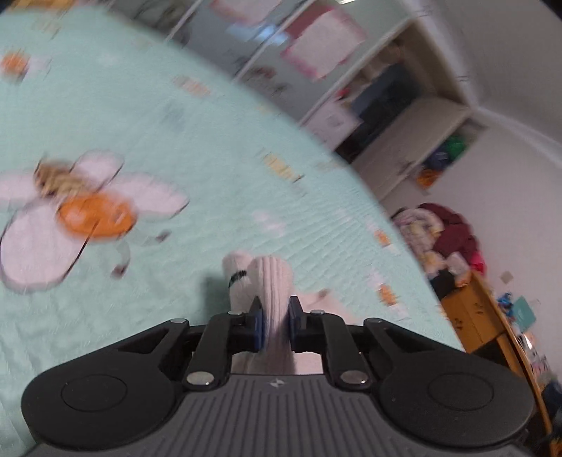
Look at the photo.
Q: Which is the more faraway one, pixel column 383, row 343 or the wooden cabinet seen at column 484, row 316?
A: The wooden cabinet seen at column 484, row 316
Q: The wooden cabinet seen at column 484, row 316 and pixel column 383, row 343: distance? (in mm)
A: ~1583 mm
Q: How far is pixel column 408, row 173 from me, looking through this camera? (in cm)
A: ~239.5 cm
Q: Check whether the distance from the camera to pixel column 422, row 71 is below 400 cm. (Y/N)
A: Y
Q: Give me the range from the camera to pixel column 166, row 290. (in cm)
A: ~17.6 cm
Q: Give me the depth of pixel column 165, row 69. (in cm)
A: ~54.3 cm
